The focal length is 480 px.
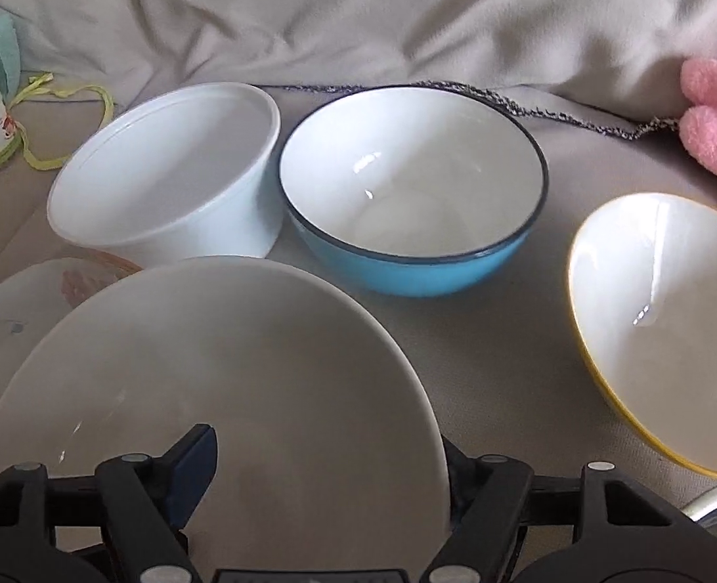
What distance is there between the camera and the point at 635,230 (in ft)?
0.745

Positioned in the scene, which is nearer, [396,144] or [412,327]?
[412,327]

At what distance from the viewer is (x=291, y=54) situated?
440 millimetres

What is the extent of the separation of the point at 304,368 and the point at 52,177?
427 mm

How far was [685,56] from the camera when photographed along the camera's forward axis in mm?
315

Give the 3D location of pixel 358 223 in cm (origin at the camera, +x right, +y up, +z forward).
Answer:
(0.1, 4.3, 30.6)

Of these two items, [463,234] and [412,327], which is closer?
[412,327]

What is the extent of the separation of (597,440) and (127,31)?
2.011ft

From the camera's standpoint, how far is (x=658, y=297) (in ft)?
0.794

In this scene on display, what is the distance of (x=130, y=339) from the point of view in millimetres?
159

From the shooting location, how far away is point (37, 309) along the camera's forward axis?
281mm

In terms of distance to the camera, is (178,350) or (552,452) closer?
(178,350)

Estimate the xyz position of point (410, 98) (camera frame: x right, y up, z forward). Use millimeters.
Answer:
(34, 118, 284)

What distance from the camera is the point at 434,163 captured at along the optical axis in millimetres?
296

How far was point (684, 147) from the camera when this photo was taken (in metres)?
0.351

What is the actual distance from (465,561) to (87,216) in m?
0.287

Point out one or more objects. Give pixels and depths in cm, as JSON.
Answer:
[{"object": "blue bowl", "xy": [408, 190], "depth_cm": 31.6}, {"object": "yellow-rimmed bowl", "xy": [691, 328], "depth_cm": 23.9}, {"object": "plain white plate", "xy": [251, 375], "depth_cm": 16.0}, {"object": "white foam bowl", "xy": [171, 178], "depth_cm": 31.5}]

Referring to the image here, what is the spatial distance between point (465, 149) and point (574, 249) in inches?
4.10
